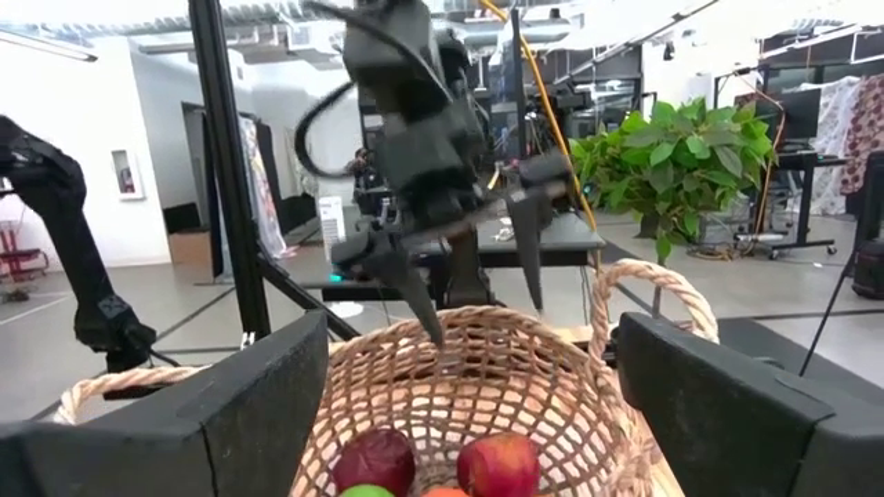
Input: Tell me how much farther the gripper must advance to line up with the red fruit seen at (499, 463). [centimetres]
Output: 24.3 cm
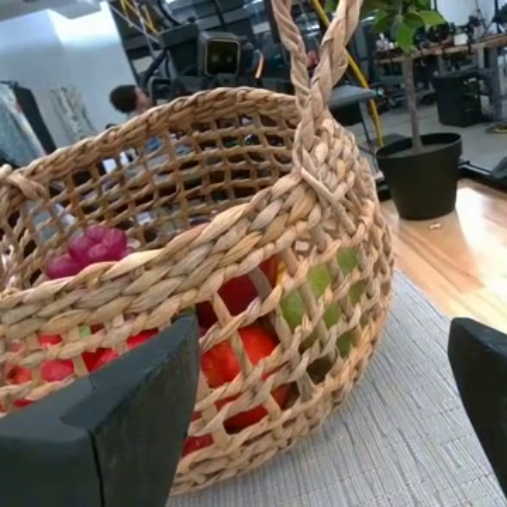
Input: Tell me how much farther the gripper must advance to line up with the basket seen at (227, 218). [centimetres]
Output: 10.3 cm
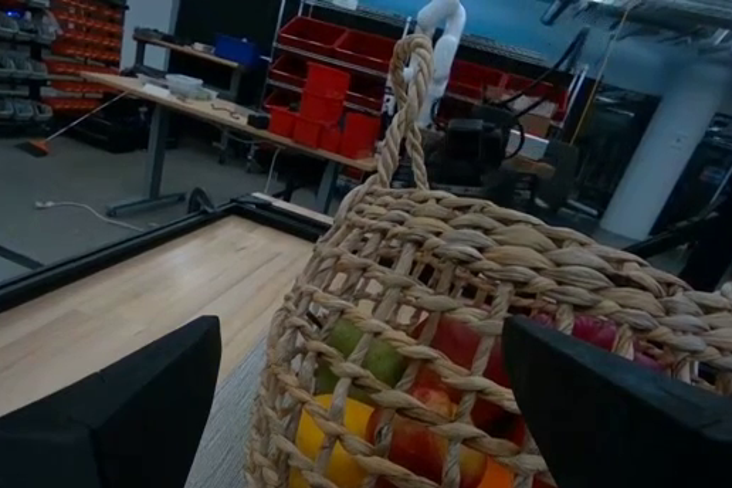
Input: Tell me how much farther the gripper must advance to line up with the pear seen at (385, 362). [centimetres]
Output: 6.5 cm
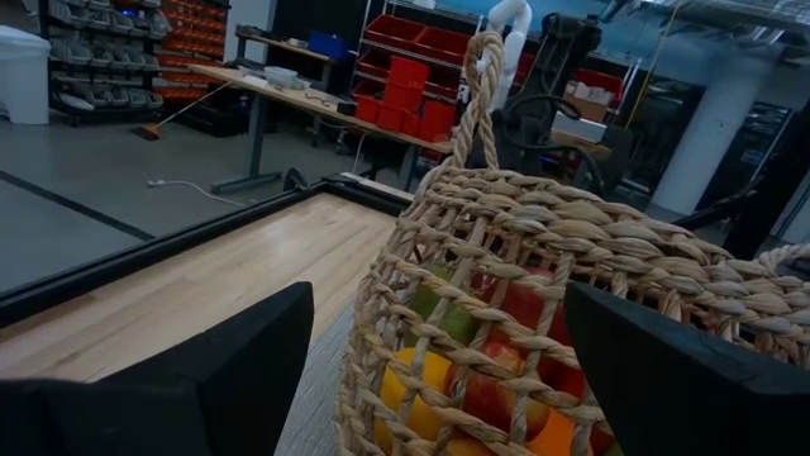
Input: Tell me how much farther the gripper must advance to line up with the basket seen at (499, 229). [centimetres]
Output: 9.0 cm
